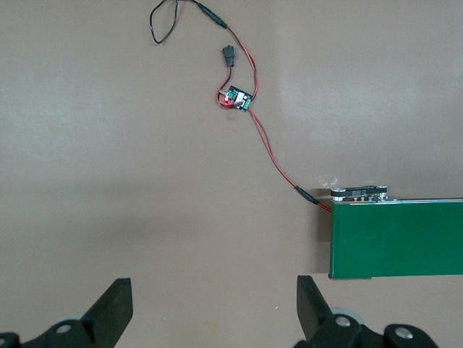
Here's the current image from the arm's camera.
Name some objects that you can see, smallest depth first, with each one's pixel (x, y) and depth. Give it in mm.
- green rectangular box: [406, 237]; 538 mm
- small green circuit board: [235, 95]; 555 mm

